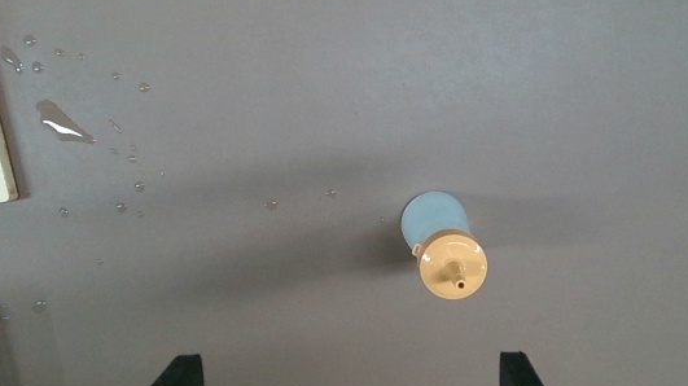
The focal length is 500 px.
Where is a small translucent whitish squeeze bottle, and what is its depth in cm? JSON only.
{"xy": [451, 258], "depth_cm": 39.0}
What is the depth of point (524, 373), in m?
0.131
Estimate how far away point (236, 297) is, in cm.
55.8
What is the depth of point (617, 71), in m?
0.529
